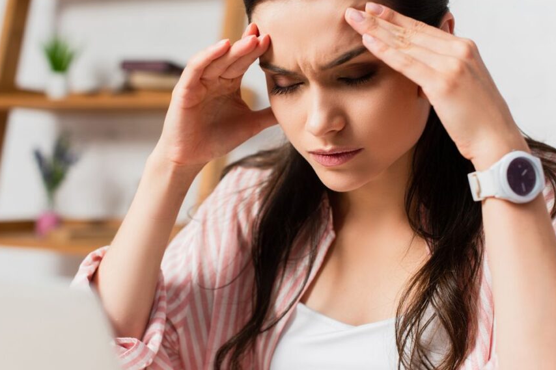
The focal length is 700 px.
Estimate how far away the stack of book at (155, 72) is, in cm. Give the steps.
Edge pixels: (120, 68), (183, 69)
True size ≈ 19.9 cm
Apparent size = √((183 - 120)² + (69 - 68)²) = 63 px
Depth = focal length · true size / apparent size = 700 · 19.9 / 63 = 221.1 cm
